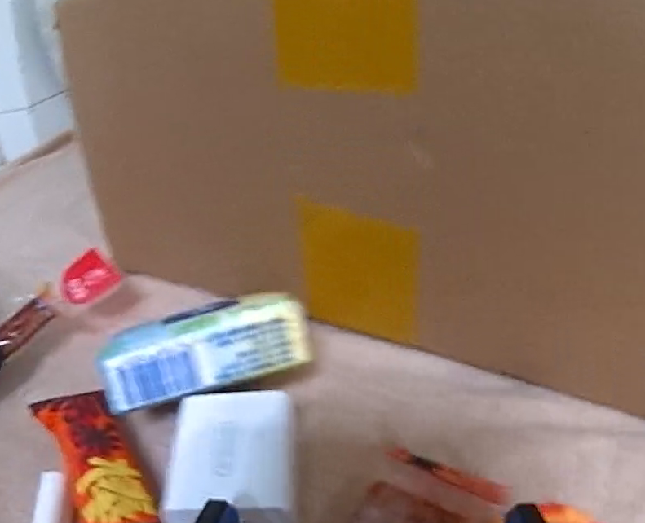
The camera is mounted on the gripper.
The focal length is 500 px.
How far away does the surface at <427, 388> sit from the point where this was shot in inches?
7.1

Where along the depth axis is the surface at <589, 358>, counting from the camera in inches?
6.2

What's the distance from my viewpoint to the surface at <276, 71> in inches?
6.3

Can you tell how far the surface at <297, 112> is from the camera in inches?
6.5

